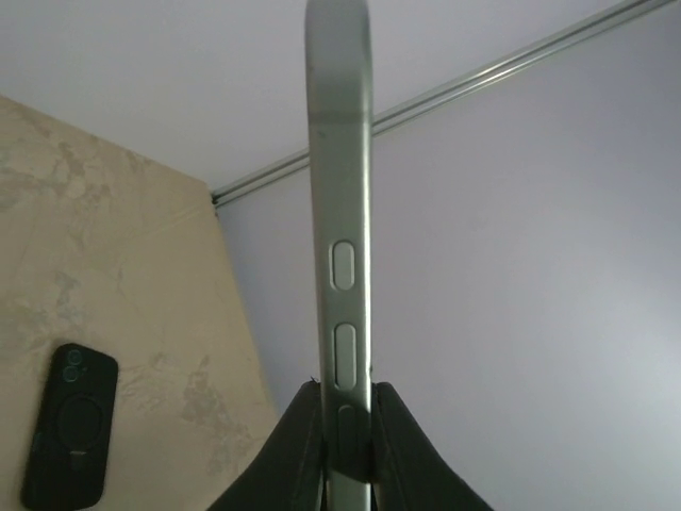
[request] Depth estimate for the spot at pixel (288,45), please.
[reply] 54.8 cm.
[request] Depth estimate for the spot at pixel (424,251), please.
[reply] 80.5 cm.
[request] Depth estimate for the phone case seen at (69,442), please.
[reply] 39.0 cm.
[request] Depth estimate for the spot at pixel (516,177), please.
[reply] 77.0 cm.
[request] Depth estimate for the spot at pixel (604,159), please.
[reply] 73.3 cm.
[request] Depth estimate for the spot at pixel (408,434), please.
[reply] 6.6 cm.
